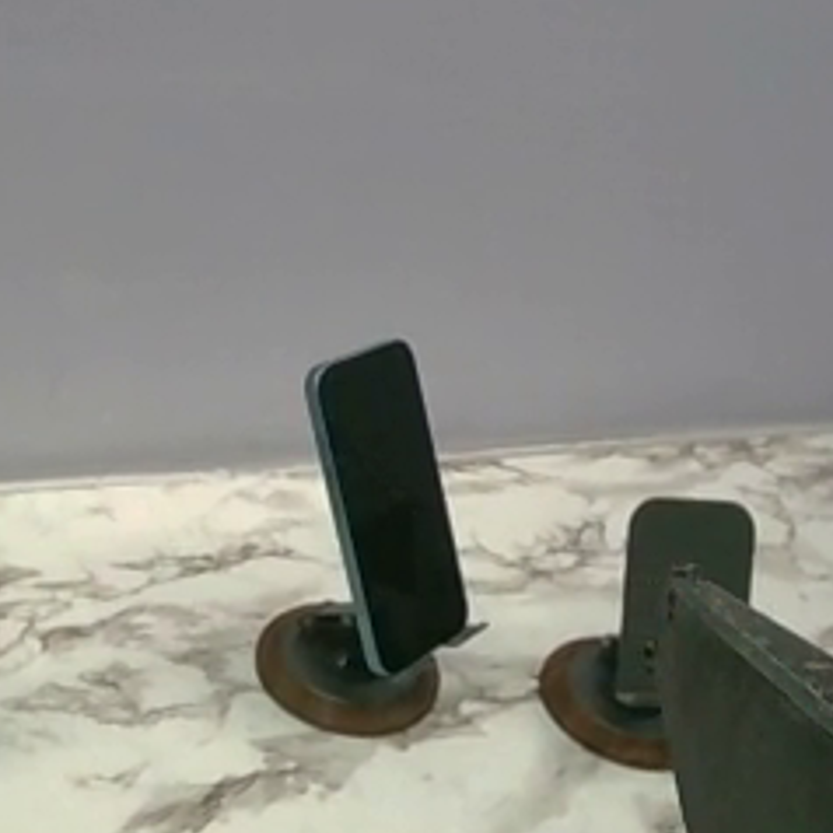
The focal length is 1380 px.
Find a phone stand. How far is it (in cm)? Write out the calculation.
Position in the image: (309, 659)
Endpoints: (264, 627), (417, 719)
Span in the image = sqrt((417 - 264)^2 + (719 - 627)^2) = 179 px
Actual span: about 9.1 cm
Depth = focal length * actual span / span in the image = 1380 * 9.1 / 179 = 70.2 cm
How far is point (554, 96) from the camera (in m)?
0.79
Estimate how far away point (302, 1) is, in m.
0.70
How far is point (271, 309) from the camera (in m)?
0.79
